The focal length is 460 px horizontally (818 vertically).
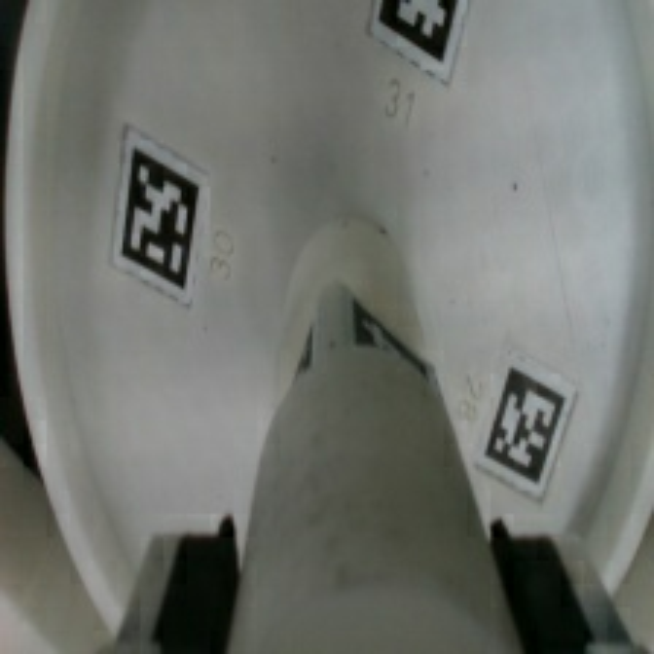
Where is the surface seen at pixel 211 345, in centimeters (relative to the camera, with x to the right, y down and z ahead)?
(-3.8, 0.4, 14.8)

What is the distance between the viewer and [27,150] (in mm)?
126

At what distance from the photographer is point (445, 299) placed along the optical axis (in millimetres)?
144

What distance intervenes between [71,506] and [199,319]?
0.176 ft

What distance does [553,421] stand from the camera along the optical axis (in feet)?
0.500

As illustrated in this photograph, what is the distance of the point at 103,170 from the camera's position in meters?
0.137

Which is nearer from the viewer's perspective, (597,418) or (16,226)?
(16,226)

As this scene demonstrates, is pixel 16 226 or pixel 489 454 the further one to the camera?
pixel 489 454

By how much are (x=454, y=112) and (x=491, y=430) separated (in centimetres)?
6.1

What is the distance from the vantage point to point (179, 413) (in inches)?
6.02

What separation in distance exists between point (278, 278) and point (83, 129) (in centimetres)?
6.1

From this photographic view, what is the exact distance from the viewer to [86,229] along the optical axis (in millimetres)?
140

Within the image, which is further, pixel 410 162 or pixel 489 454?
pixel 489 454

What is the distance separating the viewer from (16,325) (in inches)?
5.33

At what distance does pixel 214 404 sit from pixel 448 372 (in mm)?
77

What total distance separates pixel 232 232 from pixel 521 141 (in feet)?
0.283

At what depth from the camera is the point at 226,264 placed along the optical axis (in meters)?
0.142

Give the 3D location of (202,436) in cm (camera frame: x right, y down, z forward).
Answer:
(-4.3, 2.2, 15.5)

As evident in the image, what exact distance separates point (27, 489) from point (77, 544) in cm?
2.8

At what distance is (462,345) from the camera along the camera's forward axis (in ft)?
0.483

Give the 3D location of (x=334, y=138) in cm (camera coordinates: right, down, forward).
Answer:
(0.1, -3.0, 13.4)
